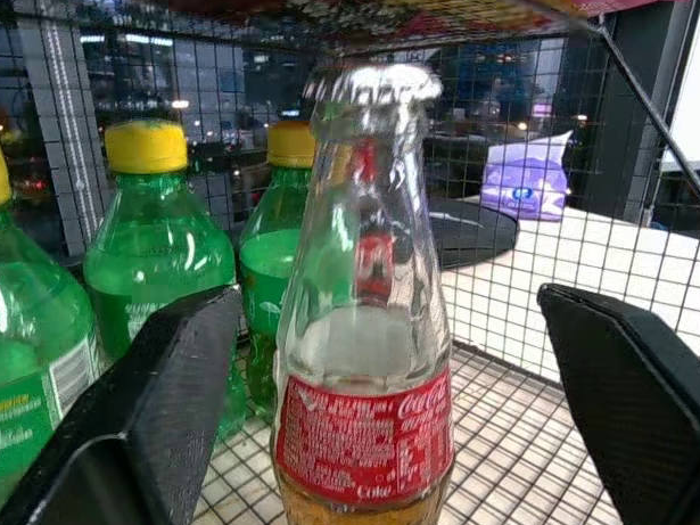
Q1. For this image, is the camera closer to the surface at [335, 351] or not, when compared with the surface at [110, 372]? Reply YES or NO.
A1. NO.

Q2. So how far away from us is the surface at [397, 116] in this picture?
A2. 4.0 inches.

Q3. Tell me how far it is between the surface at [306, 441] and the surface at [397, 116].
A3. 3.6 inches.

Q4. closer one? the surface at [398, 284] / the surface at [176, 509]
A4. The surface at [176, 509].

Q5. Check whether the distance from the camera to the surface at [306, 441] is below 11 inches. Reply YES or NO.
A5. YES.

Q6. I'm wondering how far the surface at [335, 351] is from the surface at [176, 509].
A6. 2.3 inches.

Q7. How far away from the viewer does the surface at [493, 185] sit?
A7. 28.4 inches.

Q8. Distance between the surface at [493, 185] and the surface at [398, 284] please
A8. 25.9 inches.

